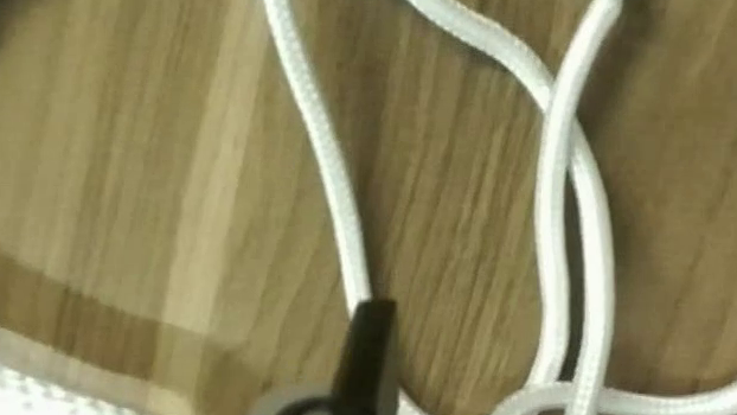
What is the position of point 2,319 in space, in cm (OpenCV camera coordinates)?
(-9.1, 2.8, 23.2)

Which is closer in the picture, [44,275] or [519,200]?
[519,200]

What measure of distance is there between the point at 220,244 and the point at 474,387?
72 mm

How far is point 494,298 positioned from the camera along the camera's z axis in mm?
211

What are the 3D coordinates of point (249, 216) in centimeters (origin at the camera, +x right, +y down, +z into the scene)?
(-2.8, 0.2, 21.7)

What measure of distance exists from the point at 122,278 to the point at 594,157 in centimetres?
12.0

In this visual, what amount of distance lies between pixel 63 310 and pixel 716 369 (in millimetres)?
164

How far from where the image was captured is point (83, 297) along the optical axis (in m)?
0.23

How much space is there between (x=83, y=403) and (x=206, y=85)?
80mm

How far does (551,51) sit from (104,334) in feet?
0.43

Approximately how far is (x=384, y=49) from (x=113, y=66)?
65mm

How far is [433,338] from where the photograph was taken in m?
0.21

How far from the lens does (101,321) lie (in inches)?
8.98

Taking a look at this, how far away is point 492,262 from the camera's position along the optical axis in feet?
0.69

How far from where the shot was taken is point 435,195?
20.9 cm

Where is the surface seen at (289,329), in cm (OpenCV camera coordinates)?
(-1.9, 3.0, 22.1)

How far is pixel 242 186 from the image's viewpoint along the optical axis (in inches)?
8.49

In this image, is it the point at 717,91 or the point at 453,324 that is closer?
the point at 717,91

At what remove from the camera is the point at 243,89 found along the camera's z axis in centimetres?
21.1

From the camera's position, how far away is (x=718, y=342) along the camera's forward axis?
20.5cm
